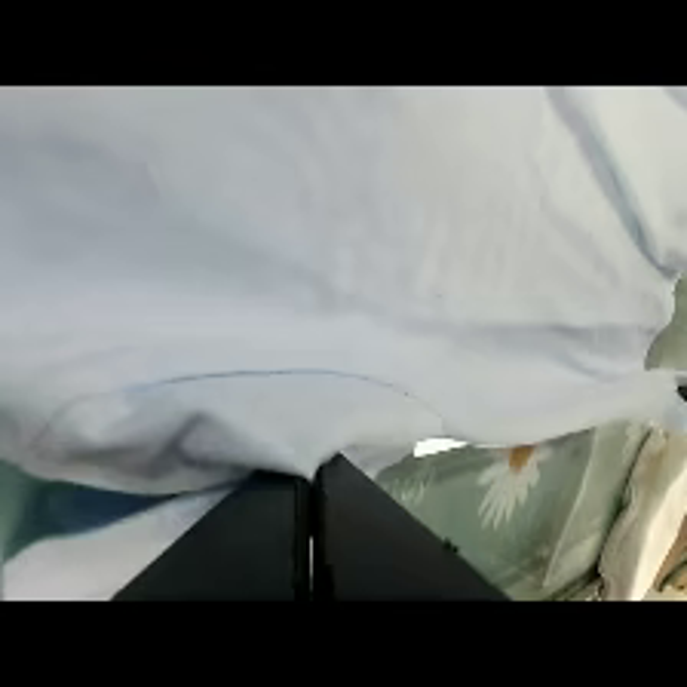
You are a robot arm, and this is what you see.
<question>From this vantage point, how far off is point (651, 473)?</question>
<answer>Roughly 78.8 centimeters.</answer>
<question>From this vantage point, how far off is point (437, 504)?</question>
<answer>Roughly 42.5 centimeters.</answer>
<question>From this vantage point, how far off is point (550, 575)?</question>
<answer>Roughly 68.3 centimeters.</answer>
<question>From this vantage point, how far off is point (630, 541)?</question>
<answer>Roughly 80.8 centimeters.</answer>
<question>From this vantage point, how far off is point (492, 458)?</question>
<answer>Roughly 46.4 centimeters.</answer>
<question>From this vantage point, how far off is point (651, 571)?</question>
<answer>Roughly 87.4 centimeters.</answer>
